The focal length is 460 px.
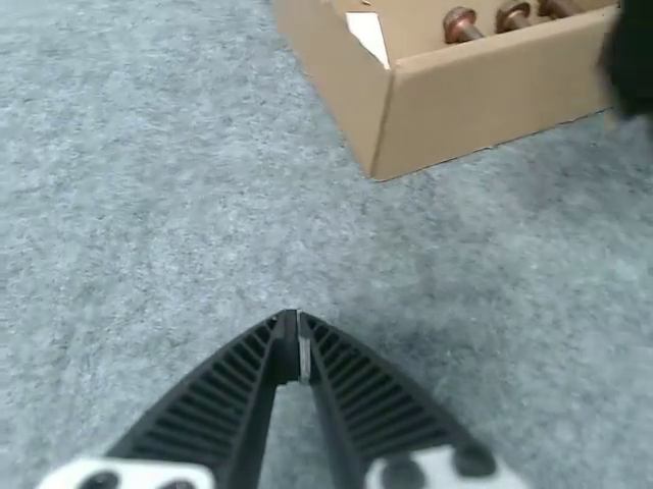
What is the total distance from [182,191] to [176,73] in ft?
0.261

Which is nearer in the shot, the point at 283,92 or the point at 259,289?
the point at 259,289

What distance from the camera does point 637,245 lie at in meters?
0.213

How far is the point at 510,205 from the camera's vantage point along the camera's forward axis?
0.221m

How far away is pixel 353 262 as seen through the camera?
0.202 metres

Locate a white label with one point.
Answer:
[367,36]

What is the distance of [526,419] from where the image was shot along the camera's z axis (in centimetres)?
17.3

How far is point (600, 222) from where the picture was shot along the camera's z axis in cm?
21.8

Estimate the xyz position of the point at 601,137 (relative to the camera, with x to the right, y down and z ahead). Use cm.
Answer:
(14.7, -5.7, 24.5)

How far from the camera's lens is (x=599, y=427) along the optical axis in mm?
173

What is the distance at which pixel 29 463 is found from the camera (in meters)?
0.159

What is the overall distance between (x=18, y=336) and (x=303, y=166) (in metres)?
0.140

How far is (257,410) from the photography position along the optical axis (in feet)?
0.308

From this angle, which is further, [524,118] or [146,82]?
[146,82]

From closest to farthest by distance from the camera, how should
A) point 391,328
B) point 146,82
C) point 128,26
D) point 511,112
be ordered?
point 391,328 → point 511,112 → point 146,82 → point 128,26

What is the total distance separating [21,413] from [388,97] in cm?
17.9

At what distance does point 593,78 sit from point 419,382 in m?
0.166

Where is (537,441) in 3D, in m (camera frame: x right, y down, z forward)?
(0.078, 0.072, 0.170)
